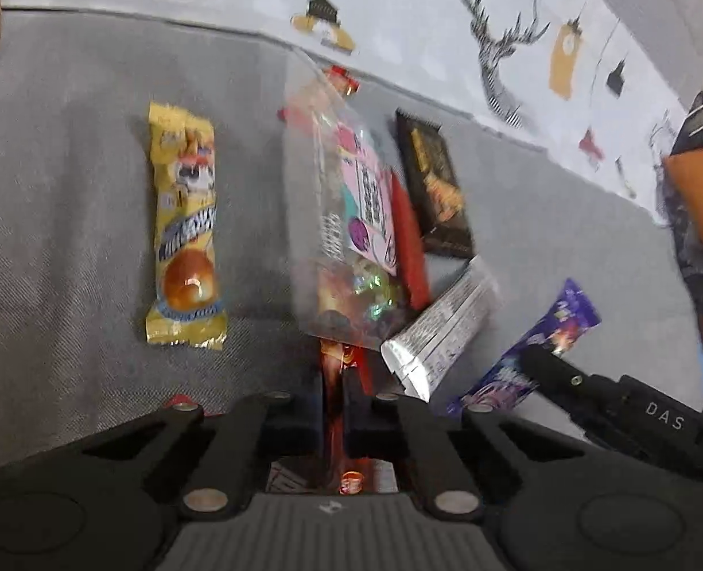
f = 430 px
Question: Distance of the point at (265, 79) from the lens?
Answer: Approx. 25.5 centimetres

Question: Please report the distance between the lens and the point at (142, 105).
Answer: Approx. 20.1 centimetres

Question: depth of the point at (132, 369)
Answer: Approx. 15.9 centimetres

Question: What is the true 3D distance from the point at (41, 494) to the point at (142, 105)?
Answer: Approx. 21.2 centimetres

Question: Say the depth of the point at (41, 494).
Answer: Approx. 5.0 centimetres

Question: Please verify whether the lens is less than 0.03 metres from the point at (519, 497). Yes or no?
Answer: No

